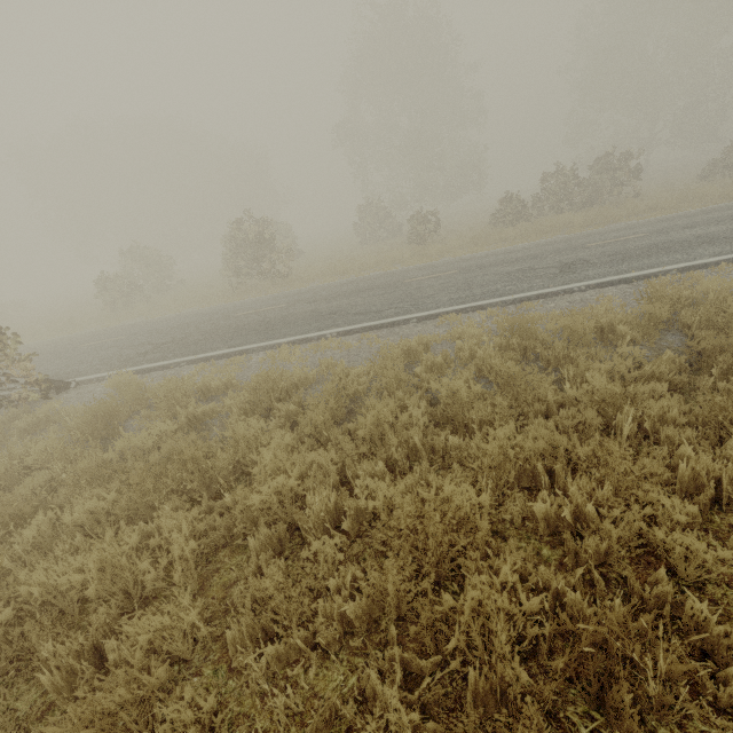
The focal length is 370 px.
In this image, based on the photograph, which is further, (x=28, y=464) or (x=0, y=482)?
(x=28, y=464)

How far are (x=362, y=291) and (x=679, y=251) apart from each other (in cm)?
843

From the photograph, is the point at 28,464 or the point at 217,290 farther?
the point at 217,290

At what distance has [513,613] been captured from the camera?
7.98ft

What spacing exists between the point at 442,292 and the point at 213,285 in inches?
667

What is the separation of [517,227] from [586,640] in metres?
20.1

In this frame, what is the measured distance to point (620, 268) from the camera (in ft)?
29.1

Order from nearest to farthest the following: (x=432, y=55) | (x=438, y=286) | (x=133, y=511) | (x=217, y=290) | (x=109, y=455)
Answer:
1. (x=133, y=511)
2. (x=109, y=455)
3. (x=438, y=286)
4. (x=217, y=290)
5. (x=432, y=55)

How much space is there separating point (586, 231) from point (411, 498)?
15.4 m

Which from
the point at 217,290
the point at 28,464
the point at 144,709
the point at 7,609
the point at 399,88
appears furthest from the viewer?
the point at 399,88

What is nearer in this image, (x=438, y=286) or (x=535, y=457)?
(x=535, y=457)

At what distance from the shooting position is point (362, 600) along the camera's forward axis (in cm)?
278

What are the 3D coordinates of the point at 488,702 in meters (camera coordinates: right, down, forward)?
(0.72, 1.98, 2.16)

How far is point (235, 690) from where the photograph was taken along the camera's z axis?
2.60 metres

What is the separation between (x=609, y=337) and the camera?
601cm

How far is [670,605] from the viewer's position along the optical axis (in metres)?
2.47

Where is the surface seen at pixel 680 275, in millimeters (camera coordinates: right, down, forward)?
(6635, -1922, 7734)

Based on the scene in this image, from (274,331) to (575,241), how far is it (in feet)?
35.1

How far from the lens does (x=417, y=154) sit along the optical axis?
112 ft

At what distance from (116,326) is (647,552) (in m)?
18.8

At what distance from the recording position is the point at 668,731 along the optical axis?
2.00m

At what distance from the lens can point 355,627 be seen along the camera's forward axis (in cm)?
283
